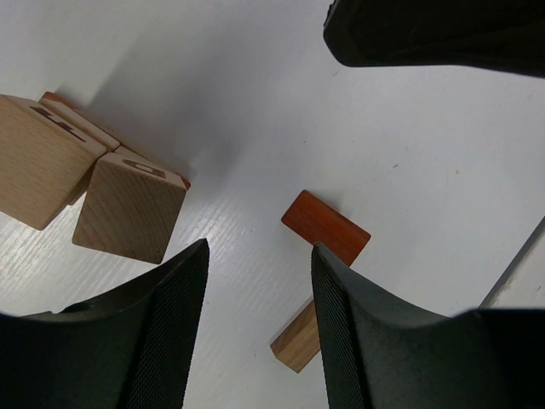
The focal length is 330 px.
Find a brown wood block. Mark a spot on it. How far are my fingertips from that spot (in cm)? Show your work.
Where the fingertips would meet: pixel (257, 246), depth ≈ 14.9 cm
Brown wood block: pixel (133, 202), depth ≈ 11.1 cm
Forward = object depth - fingertip depth = 11.1 - 14.9 = -3.8 cm
Right of the fingertips ≈ -4.0 cm
Down from the fingertips ≈ -1.9 cm
Total distance = sqrt(forward^2 + right^2 + down^2) = sqrt((-3.8)^2 + (-4.0)^2 + (-1.9)^2) = 5.8 cm
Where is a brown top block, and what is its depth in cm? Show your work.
Position in the image: (317, 221)
Edges: (291, 205), (359, 252)
Size in pixels = sqrt((359 - 291)^2 + (252 - 205)^2) = 83 px
Real size ≈ 5.9 cm
Distance = focal length * real size / size in pixels = 330 * 5.9 / 83 = 23.5 cm
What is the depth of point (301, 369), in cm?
27.1
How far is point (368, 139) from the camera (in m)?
0.256
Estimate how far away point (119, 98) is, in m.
0.194
